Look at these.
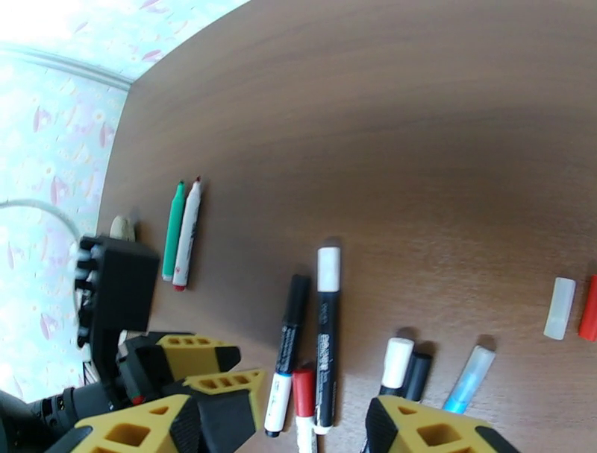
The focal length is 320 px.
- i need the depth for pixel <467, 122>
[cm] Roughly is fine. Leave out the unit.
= 18
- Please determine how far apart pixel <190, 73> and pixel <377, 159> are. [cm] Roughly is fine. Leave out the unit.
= 37
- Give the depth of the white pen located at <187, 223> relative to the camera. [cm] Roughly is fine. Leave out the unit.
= 34
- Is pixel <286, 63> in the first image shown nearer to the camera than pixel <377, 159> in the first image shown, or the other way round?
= pixel <377, 159> in the first image shown
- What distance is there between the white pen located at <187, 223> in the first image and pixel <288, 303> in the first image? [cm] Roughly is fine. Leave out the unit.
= 16
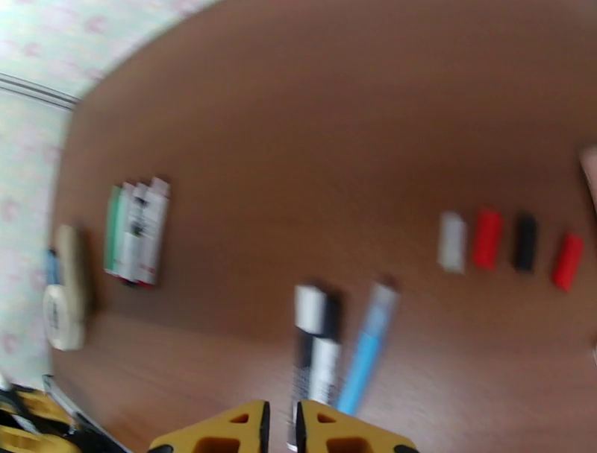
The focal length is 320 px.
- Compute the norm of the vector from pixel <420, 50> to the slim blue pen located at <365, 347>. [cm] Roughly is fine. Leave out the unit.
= 25
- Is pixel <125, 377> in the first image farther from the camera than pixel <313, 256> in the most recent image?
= no
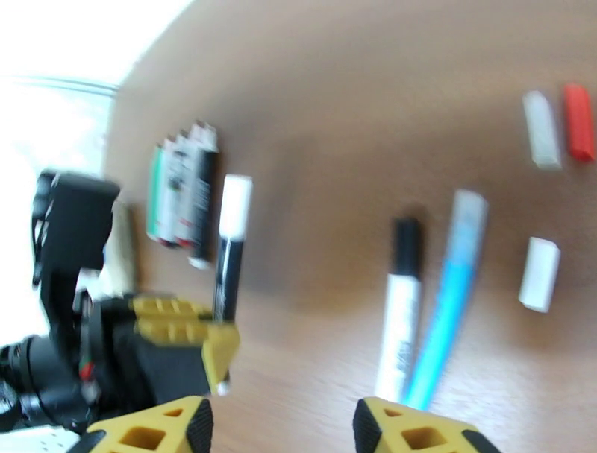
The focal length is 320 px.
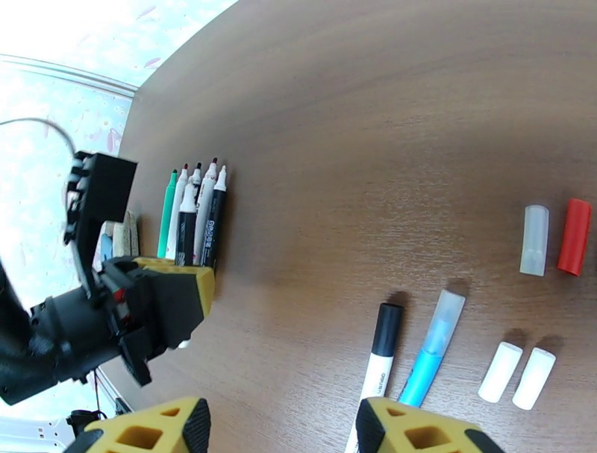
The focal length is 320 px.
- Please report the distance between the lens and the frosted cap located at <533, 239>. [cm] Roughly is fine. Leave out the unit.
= 13
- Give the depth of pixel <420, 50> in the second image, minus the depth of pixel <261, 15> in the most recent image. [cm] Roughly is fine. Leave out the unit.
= -11
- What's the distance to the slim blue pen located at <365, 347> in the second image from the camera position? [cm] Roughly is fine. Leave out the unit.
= 22
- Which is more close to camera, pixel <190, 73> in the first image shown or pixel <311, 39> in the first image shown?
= pixel <311, 39> in the first image shown
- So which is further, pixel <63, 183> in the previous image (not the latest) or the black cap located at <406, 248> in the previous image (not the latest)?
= black cap located at <406, 248> in the previous image (not the latest)
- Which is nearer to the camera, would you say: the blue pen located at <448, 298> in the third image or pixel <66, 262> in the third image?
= pixel <66, 262> in the third image
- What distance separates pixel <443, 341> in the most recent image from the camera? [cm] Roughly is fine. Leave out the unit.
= 16
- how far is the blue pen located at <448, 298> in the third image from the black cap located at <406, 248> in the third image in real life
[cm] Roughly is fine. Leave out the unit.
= 3
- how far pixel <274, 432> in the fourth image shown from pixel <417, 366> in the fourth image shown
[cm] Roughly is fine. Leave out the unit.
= 15
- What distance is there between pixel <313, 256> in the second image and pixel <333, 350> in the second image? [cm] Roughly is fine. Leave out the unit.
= 8
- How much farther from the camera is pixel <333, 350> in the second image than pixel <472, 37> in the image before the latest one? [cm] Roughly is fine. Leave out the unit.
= 10
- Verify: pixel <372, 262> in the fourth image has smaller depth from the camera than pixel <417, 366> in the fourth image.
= no
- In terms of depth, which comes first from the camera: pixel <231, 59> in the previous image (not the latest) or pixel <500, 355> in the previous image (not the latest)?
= pixel <500, 355> in the previous image (not the latest)
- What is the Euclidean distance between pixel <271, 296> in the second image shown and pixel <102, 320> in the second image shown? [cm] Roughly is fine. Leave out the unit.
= 30
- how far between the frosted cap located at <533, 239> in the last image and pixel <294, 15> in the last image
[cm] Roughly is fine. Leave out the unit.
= 33
